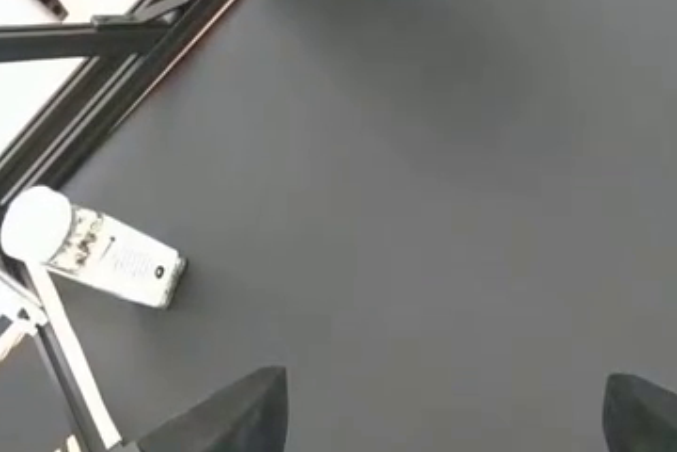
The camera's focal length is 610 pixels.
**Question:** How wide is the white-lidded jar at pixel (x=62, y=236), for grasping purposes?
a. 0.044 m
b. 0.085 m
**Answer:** a. 0.044 m

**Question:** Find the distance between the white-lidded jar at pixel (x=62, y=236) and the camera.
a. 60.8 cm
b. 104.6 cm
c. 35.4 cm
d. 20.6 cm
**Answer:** c. 35.4 cm

